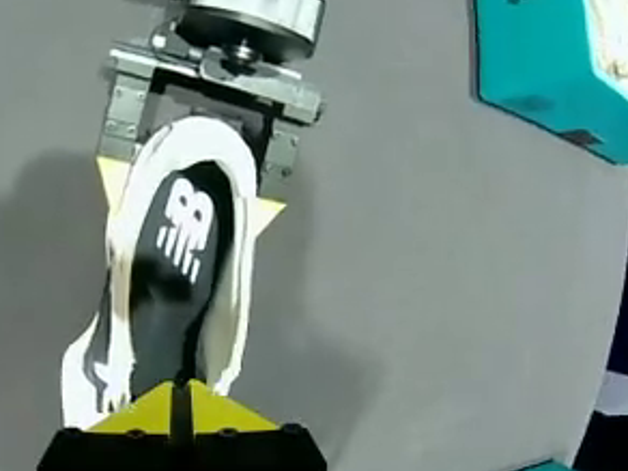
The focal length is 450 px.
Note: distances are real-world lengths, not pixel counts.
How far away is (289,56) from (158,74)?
0.387 ft

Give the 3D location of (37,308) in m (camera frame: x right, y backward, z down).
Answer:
(-0.190, -0.274, 0.054)

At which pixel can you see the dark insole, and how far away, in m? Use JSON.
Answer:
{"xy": [183, 244], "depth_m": 0.272}

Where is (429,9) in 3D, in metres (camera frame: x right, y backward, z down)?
(0.121, -0.387, -0.206)

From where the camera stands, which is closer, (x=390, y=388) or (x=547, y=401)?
(x=390, y=388)

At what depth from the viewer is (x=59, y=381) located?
0.283m

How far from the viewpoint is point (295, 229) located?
34.5 centimetres

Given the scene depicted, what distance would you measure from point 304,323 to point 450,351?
6.31 inches

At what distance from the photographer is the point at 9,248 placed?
0.263m

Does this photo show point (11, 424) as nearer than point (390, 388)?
Yes

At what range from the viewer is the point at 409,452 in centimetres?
41.2

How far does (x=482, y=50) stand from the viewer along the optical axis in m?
0.403

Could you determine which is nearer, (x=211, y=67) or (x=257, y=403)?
(x=211, y=67)

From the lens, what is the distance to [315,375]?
1.188 ft

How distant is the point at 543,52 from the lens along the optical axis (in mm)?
331

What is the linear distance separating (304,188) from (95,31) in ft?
0.638

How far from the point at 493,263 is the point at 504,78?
0.565 feet

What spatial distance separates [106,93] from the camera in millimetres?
283
